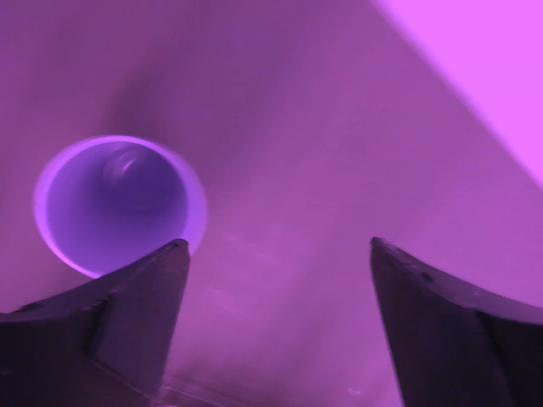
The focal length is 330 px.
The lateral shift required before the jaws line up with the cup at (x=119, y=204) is 5.4 inches left.
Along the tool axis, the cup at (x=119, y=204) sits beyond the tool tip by 3.9 inches.
